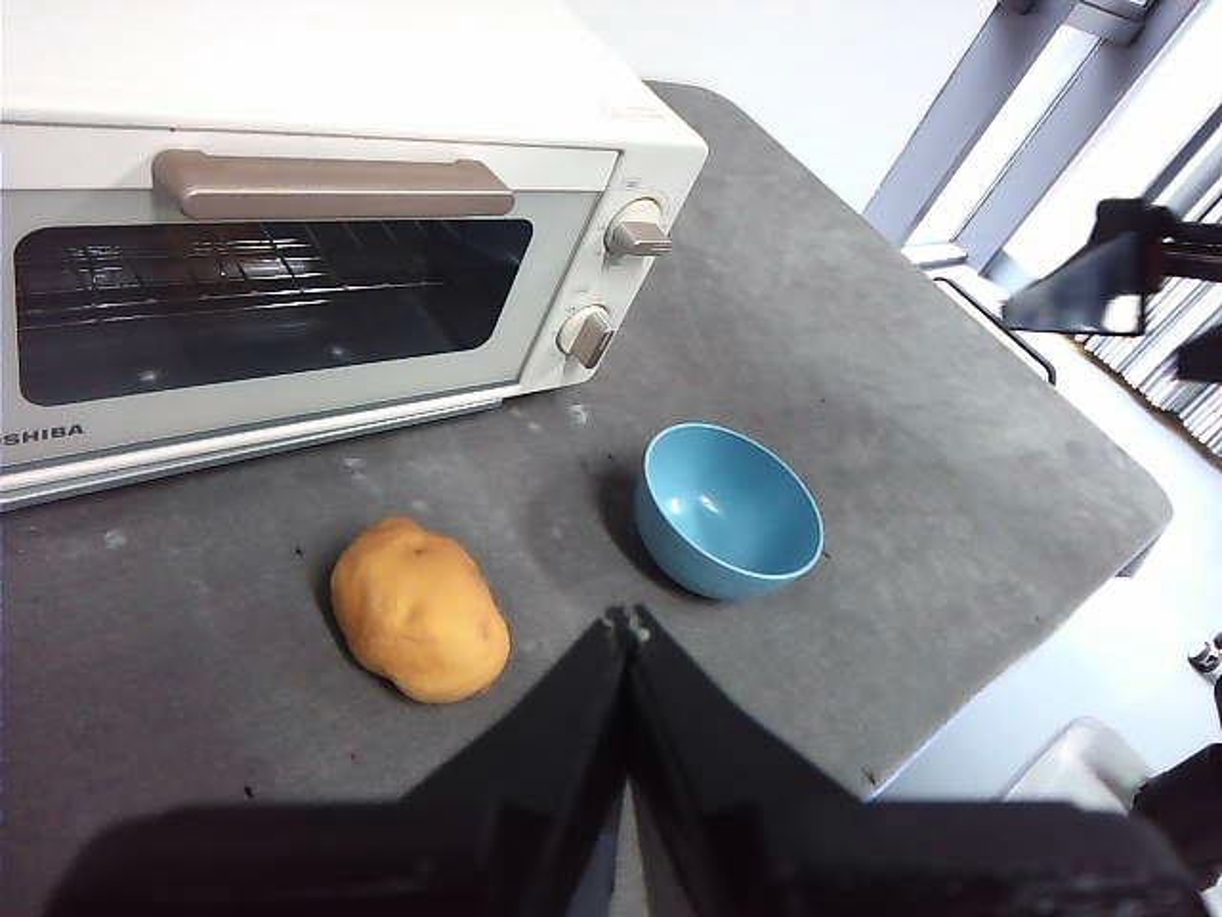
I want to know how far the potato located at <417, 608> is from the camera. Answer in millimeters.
377 millimeters.
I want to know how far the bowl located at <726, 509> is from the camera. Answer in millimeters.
569 millimeters.
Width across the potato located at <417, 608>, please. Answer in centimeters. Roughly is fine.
Around 7 centimeters across.
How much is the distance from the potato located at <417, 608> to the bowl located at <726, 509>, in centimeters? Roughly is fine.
Roughly 25 centimeters in a straight line.
